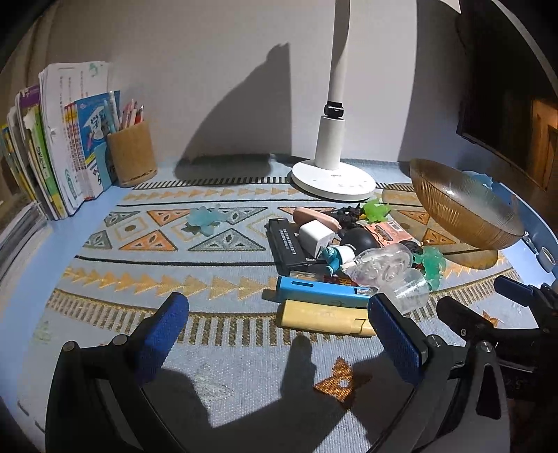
Tell me if the spot at pixel (249, 205) is farther away than the patterned cloth near (146, 279). (yes/no)
Yes
Point to the wooden pen holder.
(131, 155)
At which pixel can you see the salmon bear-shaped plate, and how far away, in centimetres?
No salmon bear-shaped plate visible
